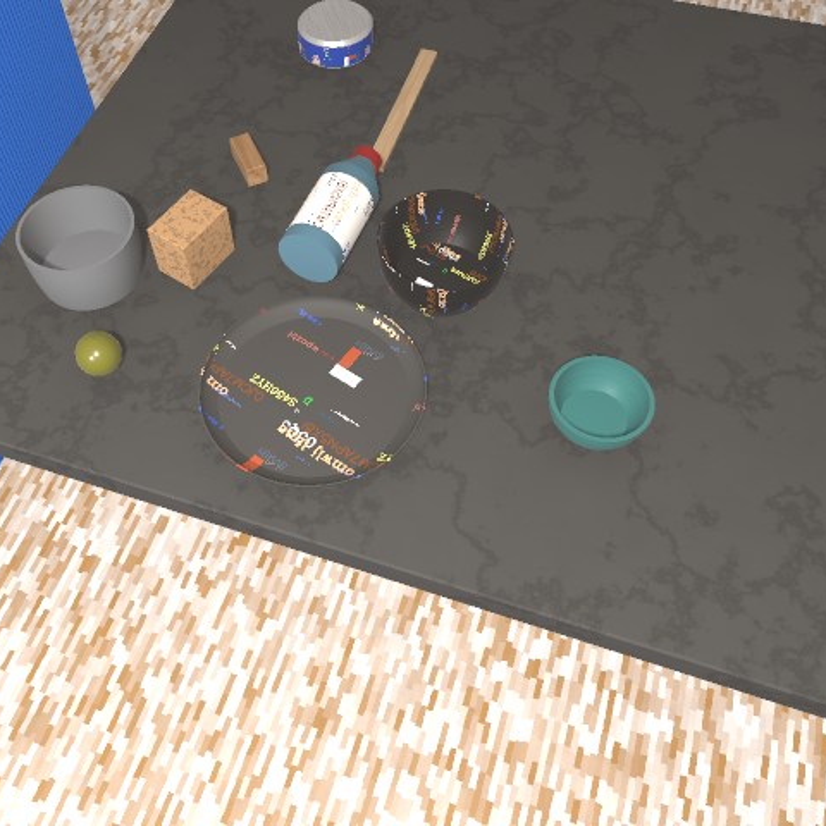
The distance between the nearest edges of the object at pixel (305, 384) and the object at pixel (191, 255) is 6.9 cm.
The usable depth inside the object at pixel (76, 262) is 5.2 cm.
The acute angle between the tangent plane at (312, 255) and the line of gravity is 0 deg.
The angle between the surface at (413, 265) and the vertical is 90 deg.
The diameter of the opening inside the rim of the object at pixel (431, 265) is 11.6 cm.
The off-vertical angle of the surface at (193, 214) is 90 deg.
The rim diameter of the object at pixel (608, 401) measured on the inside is 7.6 cm.
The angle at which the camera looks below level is 58 deg.
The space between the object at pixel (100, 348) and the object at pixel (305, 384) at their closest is 7.4 cm.
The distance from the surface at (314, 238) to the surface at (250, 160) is 16.1 cm.
